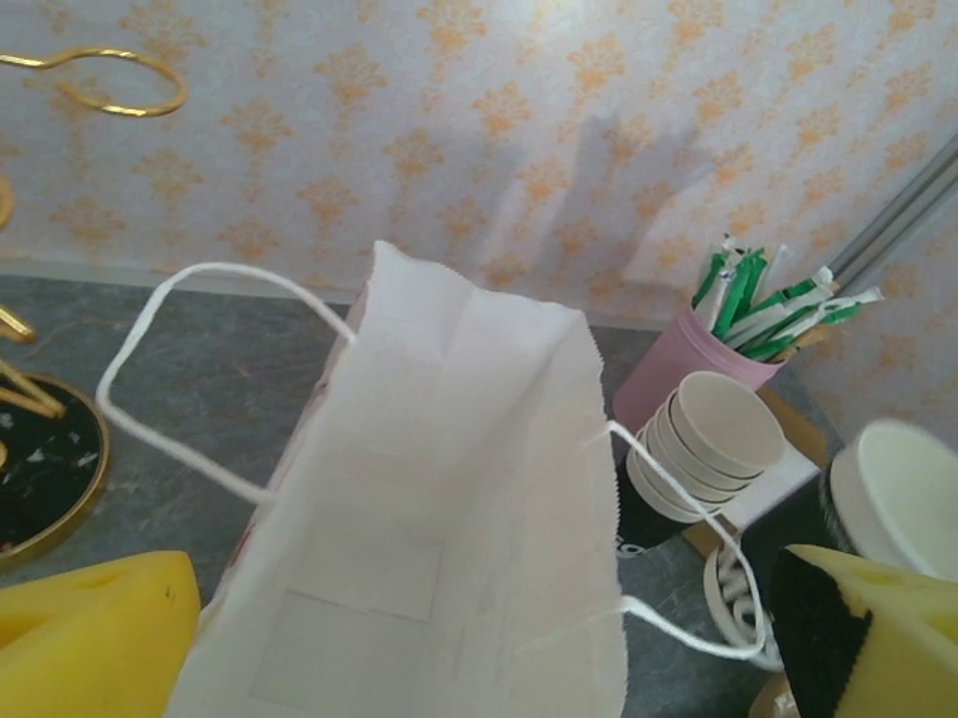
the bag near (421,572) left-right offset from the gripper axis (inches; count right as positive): -1.8
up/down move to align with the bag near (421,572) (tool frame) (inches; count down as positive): 10.9
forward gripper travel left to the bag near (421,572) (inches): 10.6
